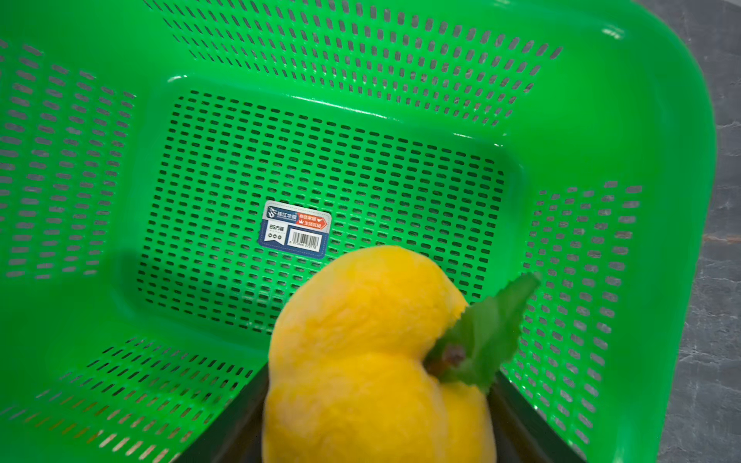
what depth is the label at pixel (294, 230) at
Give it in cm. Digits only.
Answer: 21.0
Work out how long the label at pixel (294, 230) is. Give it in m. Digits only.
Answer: 0.056
